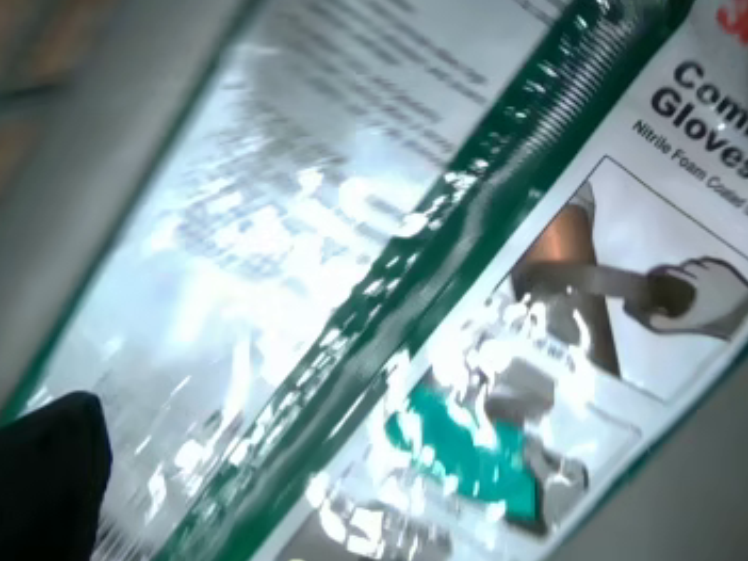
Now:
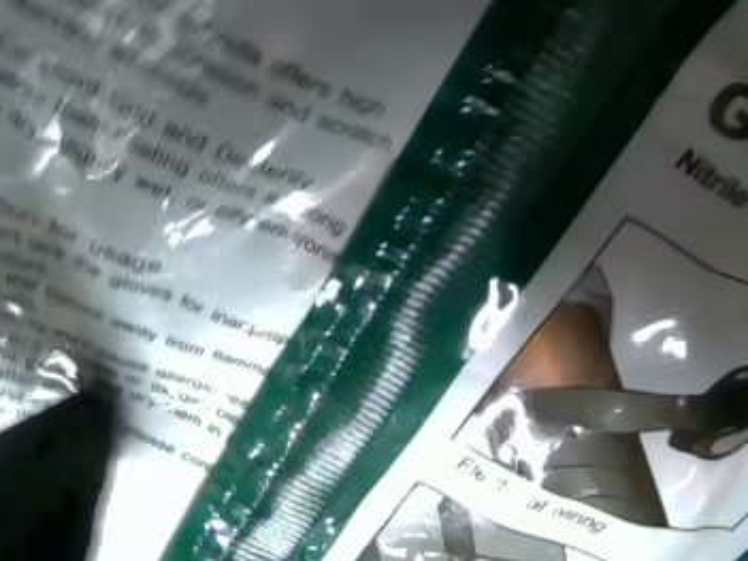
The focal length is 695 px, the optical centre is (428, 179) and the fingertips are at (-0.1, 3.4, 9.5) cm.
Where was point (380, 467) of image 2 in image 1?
[447, 307]
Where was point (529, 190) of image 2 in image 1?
[555, 135]
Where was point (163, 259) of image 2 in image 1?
[350, 156]
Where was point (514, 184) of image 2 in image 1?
[548, 130]
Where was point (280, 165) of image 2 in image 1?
[427, 106]
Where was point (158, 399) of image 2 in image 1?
[318, 254]
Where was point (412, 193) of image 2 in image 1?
[493, 130]
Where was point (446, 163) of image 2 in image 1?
[513, 114]
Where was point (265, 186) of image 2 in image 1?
[416, 117]
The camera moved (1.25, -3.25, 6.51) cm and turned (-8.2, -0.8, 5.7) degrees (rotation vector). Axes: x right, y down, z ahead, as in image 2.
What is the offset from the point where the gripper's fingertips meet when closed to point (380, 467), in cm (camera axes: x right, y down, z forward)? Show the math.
In image 1: (447, 307)
Lens distortion: small
Corrected for the turn = (447, 307) rotated by (8.2, 0.8, -5.7) degrees = (464, 203)
Shift in y = 203 − 467 = -264 px
Pixels from centre = 203 − 179 = 24 px
Depth = (focal length × move down − pixels from centre × move ahead) / shift = (695 × (-3.25) − 24 × 6.51) / (-264) = (-2258.75 − 156.24) / (-264) = -2414.99 / (-264) = 9.1 cm
Right of the camera = (x − centre x) × depth / focal length = (380 − 428) × 9.1 / 695 = -0.6 cm
Down from the camera = (y − centre y) × depth / focal length = (467 − 179) × 9.1 / 695 = 3.8 cm
Offset = (right, down, depth) − fingertips = (-0.6, 3.8, 9.1) − (-0.1, 3.4, 9.5) = (-0.5, 0.4, -0.4) cm
Would the fingertips close on that exact spot? yes
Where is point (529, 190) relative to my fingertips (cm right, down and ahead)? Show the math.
In image 1: (555, 135)
Lens distortion: small
Corrected for the turn = (555, 135) rotated by (8.2, 0.8, -5.7) degrees = (558, 20)
Shift in y = 20 − 190 = -170 px
Pixels from centre = 20 − 179 = -159 px
Depth = (focal length × move down − pixels from centre × move ahead) / shift = (695 × (-3.25) − (-159) × 6.51) / (-170) = (-2258.75 − (-1035.09)) / (-170) = -1223.66 / (-170) = 7.2 cm
Right of the camera = (x − centre x) × depth / focal length = (529 − 428) × 7.2 / 695 = 1.0 cm
Down from the camera = (y − centre y) × depth / focal length = (190 − 179) × 7.2 / 695 = 0.1 cm
Offset = (right, down, depth) − fingertips = (1.0, 0.1, 7.2) − (-0.1, 3.4, 9.5) = (1.1, -3.3, -2.3) cm
Would the fingertips close on that exact spot? no
